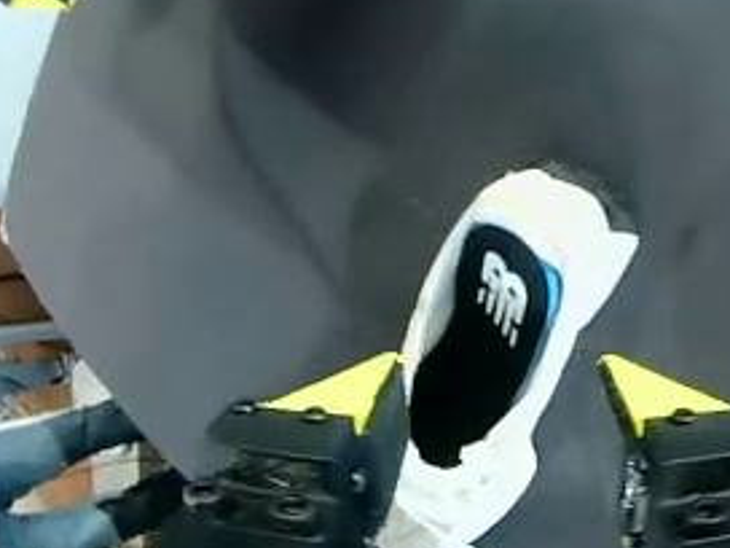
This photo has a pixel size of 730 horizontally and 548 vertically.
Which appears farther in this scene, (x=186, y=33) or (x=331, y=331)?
(x=186, y=33)

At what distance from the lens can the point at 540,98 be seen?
338mm

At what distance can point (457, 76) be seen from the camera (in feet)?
1.201

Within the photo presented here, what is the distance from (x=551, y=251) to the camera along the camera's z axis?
24.4cm

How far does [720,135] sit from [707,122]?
0.012 meters

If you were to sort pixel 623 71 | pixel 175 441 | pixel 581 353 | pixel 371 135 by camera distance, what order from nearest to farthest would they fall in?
pixel 623 71, pixel 581 353, pixel 371 135, pixel 175 441

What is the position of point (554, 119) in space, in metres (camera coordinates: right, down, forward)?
(0.120, -0.097, 0.335)

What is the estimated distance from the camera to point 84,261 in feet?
2.052

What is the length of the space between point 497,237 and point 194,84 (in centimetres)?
36.7

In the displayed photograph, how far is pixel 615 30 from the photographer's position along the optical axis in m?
0.307

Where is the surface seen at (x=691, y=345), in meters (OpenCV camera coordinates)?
(0.196, 0.052, 0.306)

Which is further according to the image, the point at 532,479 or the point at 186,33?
the point at 186,33

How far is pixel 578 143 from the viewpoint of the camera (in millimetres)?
329

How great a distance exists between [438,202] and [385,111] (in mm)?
79

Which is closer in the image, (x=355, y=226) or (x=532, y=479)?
(x=532, y=479)

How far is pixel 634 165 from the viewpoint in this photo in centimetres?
31.2

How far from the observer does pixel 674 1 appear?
0.931ft

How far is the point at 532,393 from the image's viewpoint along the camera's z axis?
0.889ft

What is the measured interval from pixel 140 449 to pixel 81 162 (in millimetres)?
1427

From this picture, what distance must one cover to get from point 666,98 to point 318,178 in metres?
0.260

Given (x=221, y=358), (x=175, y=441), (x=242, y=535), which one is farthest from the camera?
(x=175, y=441)

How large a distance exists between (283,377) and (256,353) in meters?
0.033

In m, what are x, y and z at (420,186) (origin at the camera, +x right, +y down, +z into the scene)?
(0.038, -0.060, 0.388)
